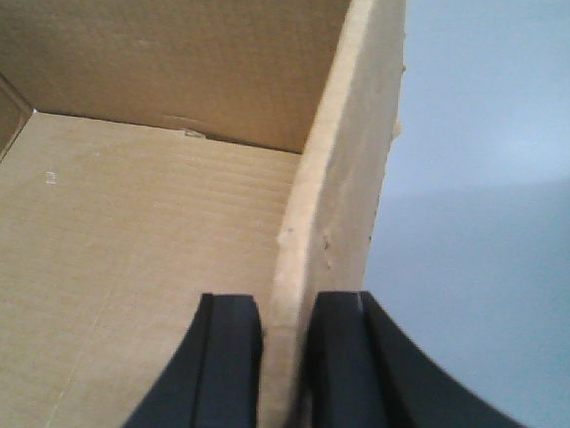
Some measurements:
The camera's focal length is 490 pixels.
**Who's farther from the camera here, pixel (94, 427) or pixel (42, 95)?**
Pixel (42, 95)

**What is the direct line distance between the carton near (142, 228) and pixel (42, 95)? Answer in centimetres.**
14 cm

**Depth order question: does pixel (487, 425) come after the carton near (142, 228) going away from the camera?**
No

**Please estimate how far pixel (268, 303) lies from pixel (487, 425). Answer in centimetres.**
21 cm

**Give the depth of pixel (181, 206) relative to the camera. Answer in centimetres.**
33 cm

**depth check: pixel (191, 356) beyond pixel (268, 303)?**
No

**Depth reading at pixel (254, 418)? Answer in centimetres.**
7 cm

